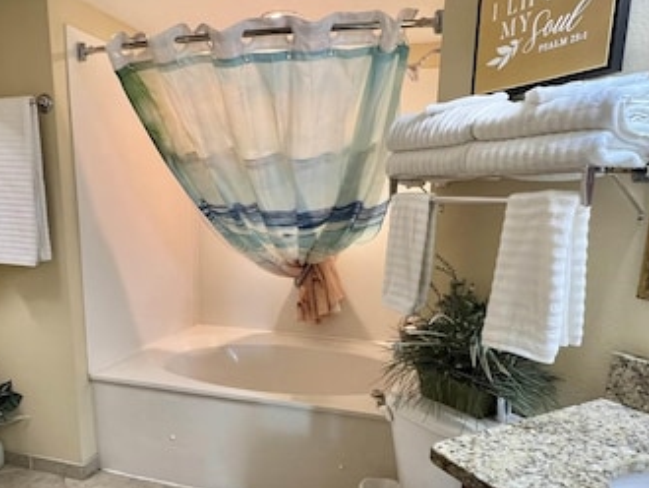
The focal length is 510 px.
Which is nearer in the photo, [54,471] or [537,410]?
[537,410]

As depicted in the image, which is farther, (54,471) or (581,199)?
(54,471)

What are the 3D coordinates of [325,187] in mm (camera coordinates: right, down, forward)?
(-8, -192, 1943)

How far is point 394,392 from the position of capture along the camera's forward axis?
145 centimetres

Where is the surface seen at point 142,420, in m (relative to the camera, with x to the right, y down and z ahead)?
(-0.84, 0.81, 2.17)

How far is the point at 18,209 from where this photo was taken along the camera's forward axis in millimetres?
1983

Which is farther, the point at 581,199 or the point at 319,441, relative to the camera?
the point at 319,441

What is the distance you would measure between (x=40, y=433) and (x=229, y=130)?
164 cm

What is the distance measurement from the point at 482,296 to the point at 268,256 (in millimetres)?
960

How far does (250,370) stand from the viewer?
2.88m

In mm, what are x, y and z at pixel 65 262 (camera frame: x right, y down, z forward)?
(-1105, 90, 2082)

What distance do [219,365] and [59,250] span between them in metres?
1.10

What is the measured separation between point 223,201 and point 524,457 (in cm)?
149

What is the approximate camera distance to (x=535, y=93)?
1.11m

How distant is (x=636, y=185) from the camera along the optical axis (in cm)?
117

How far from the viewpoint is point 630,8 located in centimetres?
121

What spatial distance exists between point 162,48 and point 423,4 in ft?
3.54

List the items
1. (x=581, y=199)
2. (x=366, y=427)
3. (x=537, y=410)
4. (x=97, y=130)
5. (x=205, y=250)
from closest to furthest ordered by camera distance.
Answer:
1. (x=581, y=199)
2. (x=537, y=410)
3. (x=366, y=427)
4. (x=97, y=130)
5. (x=205, y=250)

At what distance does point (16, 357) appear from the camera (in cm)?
217

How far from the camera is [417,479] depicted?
135cm

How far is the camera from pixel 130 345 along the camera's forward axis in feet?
8.21

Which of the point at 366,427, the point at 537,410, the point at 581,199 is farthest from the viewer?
the point at 366,427

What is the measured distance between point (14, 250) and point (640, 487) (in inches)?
84.8
